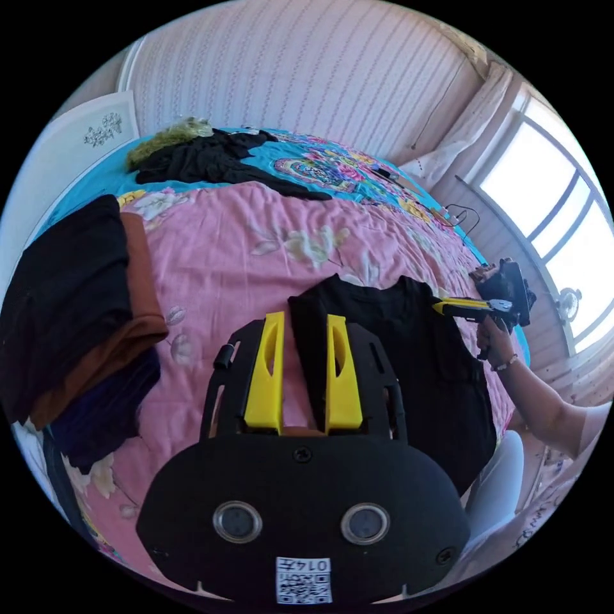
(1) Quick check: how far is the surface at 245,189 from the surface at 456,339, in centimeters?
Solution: Close to 55.7 cm.
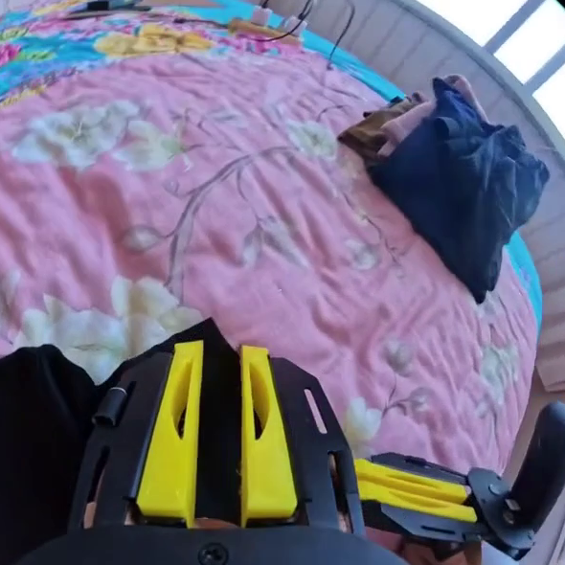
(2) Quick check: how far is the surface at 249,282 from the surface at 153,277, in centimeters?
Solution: Close to 6.6 cm.
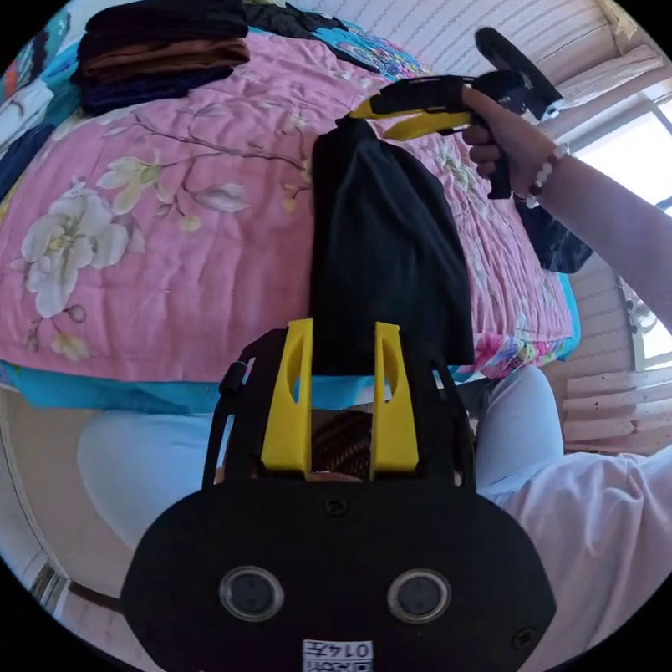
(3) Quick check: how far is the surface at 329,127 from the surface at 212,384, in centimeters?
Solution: Close to 35.0 cm.
